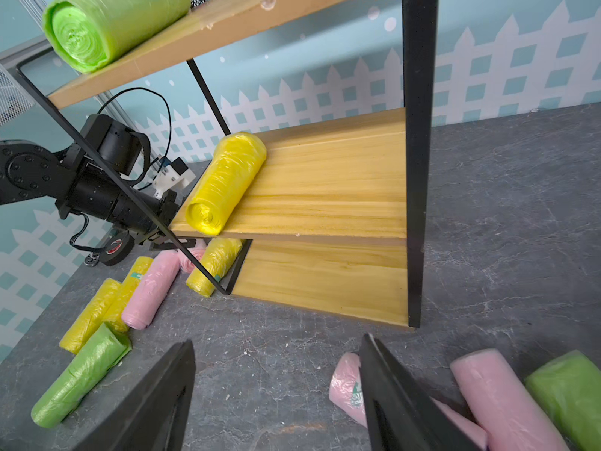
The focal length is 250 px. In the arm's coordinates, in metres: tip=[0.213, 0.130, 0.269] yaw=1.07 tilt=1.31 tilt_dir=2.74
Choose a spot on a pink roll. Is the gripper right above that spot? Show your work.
Pink roll: at (346, 385)
Spot straight below the gripper: below the image
Offset right in the image ≈ 0.004 m
Offset up in the image ≈ 0.050 m
Image right, in the arm's axes = (cos(yaw), sin(yaw)) = (cos(1.07), sin(1.07)) = (0.480, 0.877)
Image up, in the arm's axes = (-sin(yaw), cos(yaw)) = (-0.877, 0.480)
Move = offset right × image right + offset up × image up = 0.004 × (0.480, 0.877) + 0.050 × (-0.877, 0.480) = (-0.042, 0.028) m
New position = tip + move = (0.213, 0.130) + (-0.042, 0.028) = (0.171, 0.158) m
Distance to move = √((-0.042)² + 0.028²) = 0.050 m
Lined up (within 0.02 m)? 0.050 ≥ 0.02, so no
